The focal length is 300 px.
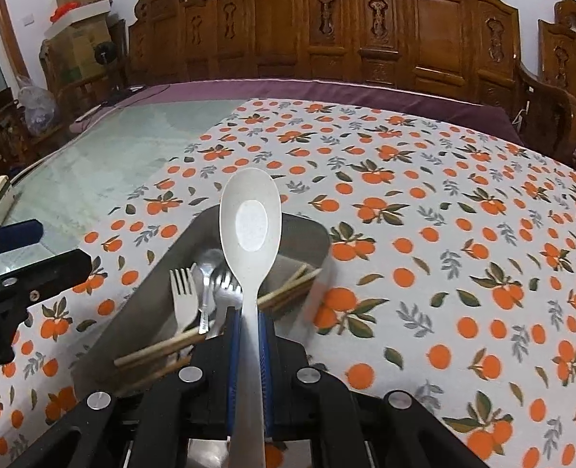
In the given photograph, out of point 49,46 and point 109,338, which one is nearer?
point 109,338

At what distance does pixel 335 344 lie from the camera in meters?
0.21

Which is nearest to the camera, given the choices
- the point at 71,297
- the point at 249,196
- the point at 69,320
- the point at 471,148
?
the point at 249,196

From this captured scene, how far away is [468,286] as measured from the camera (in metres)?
0.24

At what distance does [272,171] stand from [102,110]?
140.0cm

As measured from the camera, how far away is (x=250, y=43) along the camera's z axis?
1176 millimetres

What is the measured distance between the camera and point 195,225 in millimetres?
251

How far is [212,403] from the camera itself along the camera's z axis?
6.8 centimetres

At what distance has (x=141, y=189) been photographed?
0.40 meters

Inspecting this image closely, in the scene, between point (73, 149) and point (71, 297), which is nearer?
point (71, 297)

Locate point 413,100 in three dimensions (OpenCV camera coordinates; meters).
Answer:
(0.448, -0.459, 0.886)

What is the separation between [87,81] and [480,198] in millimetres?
1932

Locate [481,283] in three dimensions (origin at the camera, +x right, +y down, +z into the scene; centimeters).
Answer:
(19.1, 4.5, 24.0)

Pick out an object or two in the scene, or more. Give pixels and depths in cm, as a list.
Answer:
- white plastic spoon [250, 214]: 14.9 cm
- tray [136, 310]: 19.9 cm

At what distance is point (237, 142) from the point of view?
18.75 inches

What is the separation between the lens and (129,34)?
4.562ft

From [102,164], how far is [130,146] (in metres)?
0.07

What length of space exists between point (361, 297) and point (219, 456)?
0.557 ft
